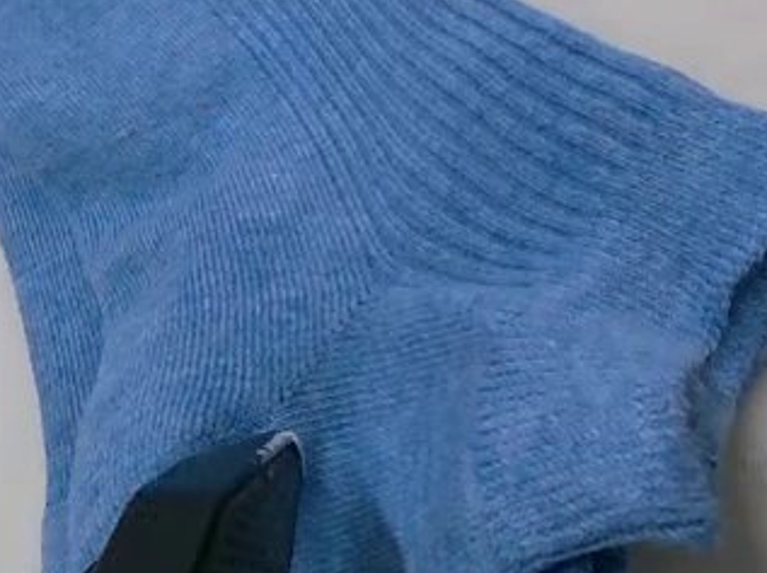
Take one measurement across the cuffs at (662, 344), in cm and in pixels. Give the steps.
Physical size ≈ 2.8 cm
Edges: (529, 295), (751, 378)
Size in pixels = √((751 - 529)² + (378 - 295)²) = 237 px
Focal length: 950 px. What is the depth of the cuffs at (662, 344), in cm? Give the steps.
Depth = focal length · physical size / size in pixels = 950 · 2.8 / 237 = 11.2 cm
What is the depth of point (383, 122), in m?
0.137
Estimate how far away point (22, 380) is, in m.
0.138
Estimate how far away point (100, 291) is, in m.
0.142
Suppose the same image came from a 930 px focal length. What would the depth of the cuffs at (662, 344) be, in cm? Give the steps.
Depth = focal length · physical size / size in pixels = 930 · 2.8 / 237 = 11.0 cm
